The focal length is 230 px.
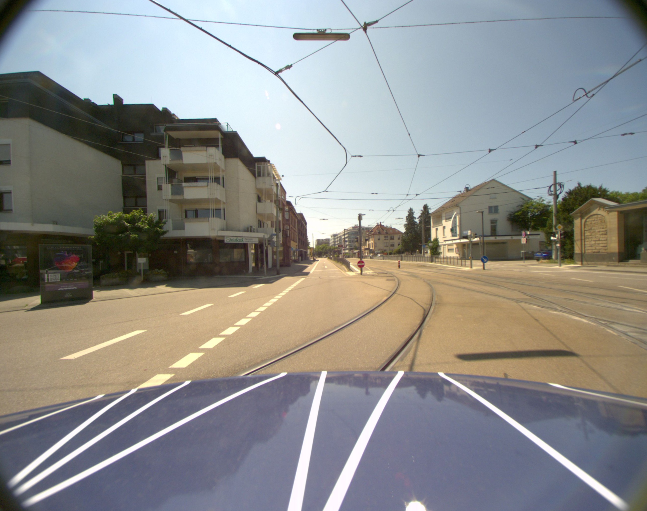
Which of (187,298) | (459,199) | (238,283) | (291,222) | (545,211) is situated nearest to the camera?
(187,298)

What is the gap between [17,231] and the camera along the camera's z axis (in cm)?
1201

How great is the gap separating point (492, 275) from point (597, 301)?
7.28 m

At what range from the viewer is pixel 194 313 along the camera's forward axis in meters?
7.35

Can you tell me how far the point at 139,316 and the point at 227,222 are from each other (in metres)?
13.4

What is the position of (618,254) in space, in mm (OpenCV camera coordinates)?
(21840, -249, 16878)

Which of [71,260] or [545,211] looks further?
[545,211]

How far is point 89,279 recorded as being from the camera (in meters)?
9.77

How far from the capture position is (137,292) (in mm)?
11972

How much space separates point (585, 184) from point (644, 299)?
861 inches

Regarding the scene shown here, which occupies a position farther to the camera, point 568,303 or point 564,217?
point 564,217

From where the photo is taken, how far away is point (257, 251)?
80.9ft

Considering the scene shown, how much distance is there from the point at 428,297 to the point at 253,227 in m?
17.6

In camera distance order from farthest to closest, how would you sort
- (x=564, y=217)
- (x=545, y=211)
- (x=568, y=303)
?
(x=545, y=211)
(x=564, y=217)
(x=568, y=303)

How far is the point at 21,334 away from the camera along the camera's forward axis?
5680 millimetres

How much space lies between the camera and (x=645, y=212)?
15444mm

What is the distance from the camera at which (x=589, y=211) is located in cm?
1858

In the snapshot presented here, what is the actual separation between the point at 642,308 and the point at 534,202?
42764mm

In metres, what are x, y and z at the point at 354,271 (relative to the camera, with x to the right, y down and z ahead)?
(2.64, 1.24, 20.28)

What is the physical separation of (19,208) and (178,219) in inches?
321

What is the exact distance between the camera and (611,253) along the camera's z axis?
56.5 ft

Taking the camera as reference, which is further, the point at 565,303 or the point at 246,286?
the point at 246,286

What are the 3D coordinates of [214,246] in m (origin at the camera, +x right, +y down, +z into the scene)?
(-9.47, -0.97, 19.46)
